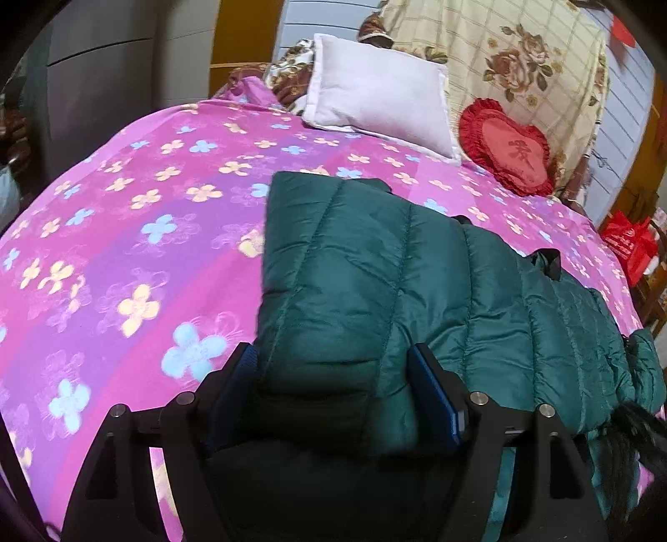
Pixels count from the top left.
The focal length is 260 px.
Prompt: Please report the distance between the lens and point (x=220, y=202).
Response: That's 23.5 cm.

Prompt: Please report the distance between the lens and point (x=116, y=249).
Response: That's 16.6 cm.

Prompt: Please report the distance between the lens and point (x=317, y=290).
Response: That's 11.2 cm.

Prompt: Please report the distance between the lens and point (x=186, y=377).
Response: That's 11.9 cm.

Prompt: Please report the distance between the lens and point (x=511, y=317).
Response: That's 12.4 cm.

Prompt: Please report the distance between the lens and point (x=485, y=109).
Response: That's 63.6 cm.

